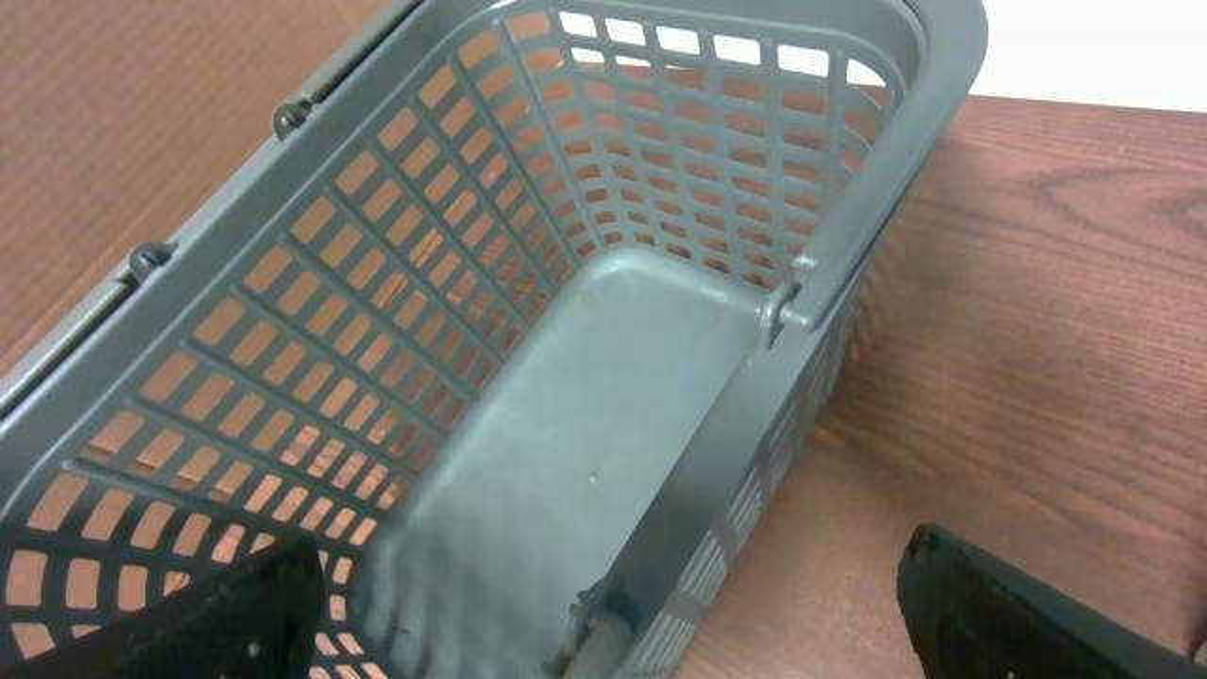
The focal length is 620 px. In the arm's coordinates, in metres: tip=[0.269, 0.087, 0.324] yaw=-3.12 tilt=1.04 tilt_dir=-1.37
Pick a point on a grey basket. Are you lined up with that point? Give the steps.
Grey basket: at (462, 359)
Where the gripper would land if lowered vertically: (677, 614)
Gap right in the image ≈ -0.186 m
Gap up in the image ≈ 0.204 m
Image right, in the arm's axes = (cos(yaw), sin(yaw)) = (cos(-3.12), sin(-3.12)) = (-1.000, -0.022)
Image up, in the arm's axes = (-sin(yaw), cos(yaw)) = (0.022, -1.000)
Move = gap right · image right + gap up · image up = -0.186 · (-1.000, -0.022) + 0.204 · (0.022, -1.000) = (0.190, -0.200) m
Target = tip + move = (0.269, 0.087) + (0.190, -0.200) = (0.459, -0.113) m
Length of the move = √(0.190² + (-0.200)²) = 0.276 m
Lined up (within 0.02 m)? 0.276 ≥ 0.02, so no
